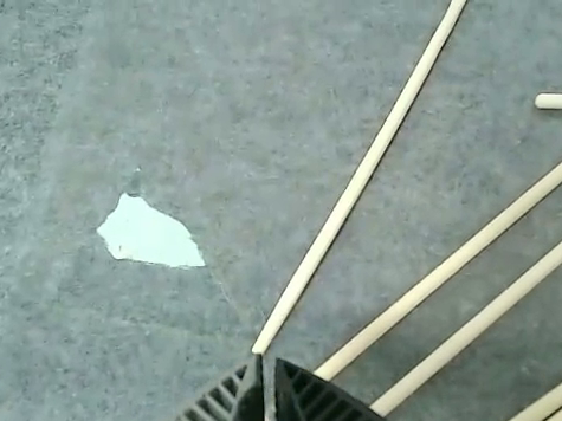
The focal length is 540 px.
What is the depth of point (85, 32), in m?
0.206
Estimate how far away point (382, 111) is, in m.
0.193
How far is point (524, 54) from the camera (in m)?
0.193
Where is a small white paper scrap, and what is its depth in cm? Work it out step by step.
Pixel: (139, 233)
Endpoints: (108, 215), (190, 267)
Apparent span = √((190 - 108)² + (267 - 215)²) = 97 px
Actual span ≈ 3.5 cm
Distance from the camera = focal length × actual span / apparent span = 540 × 3.5 / 97 = 19.5 cm
